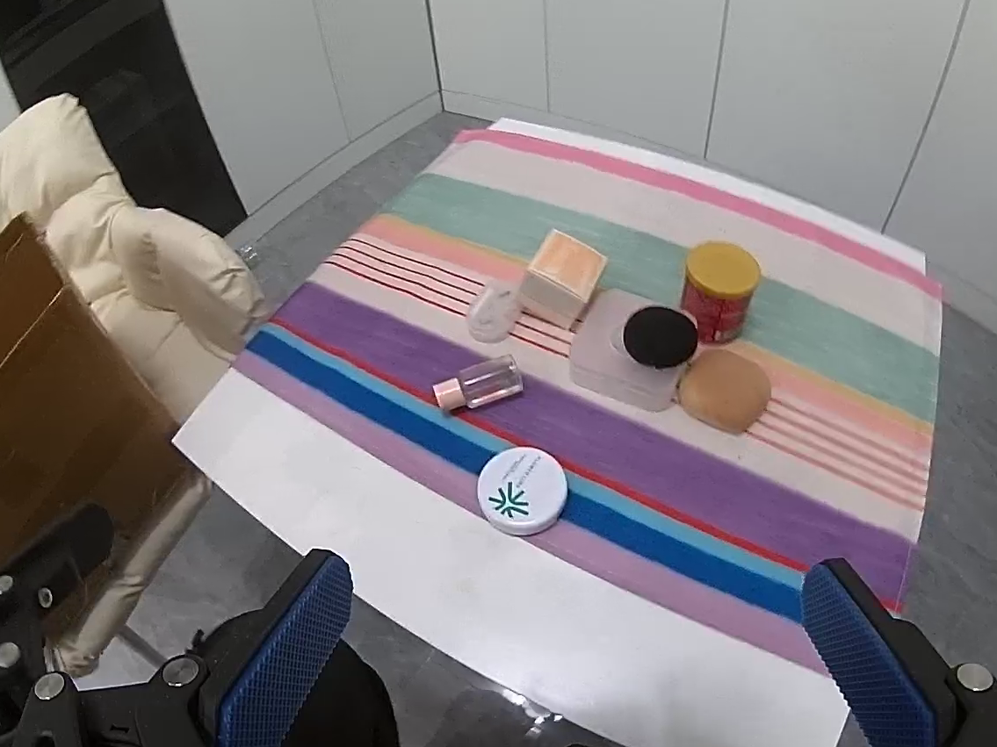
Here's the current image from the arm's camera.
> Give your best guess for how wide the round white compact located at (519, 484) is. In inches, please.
2.2 inches
